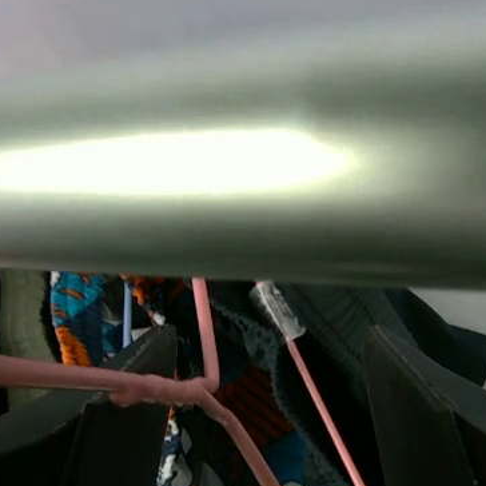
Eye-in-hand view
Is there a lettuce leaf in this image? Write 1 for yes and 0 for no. 0
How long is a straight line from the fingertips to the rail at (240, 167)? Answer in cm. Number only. 9.9
